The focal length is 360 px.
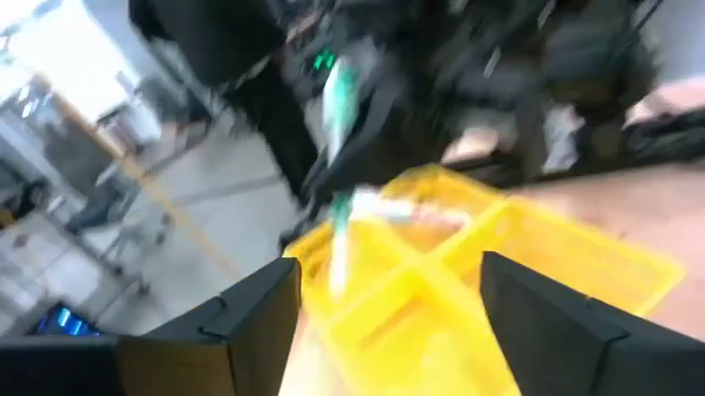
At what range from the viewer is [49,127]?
115.58 inches

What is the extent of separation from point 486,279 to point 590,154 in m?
0.38

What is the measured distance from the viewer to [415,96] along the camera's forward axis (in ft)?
0.64

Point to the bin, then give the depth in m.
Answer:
(573, 264), 0.319 m

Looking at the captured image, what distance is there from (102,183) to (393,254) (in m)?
3.33

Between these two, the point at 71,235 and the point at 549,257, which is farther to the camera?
the point at 71,235

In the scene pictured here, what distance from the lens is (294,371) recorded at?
375mm

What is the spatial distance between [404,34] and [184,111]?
5665mm

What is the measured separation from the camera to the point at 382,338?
351 millimetres

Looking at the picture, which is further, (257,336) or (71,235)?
(71,235)

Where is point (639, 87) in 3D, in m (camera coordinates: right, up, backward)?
(0.278, 0.112, -0.346)

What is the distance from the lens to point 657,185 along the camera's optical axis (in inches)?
14.15

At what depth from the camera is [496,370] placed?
0.939 feet

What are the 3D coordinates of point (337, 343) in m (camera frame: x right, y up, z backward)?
(-0.016, -0.127, -0.317)

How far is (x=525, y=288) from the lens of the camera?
0.08 m

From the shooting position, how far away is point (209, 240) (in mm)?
2719

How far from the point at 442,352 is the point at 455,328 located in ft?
0.09

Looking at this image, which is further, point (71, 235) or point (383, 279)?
point (71, 235)
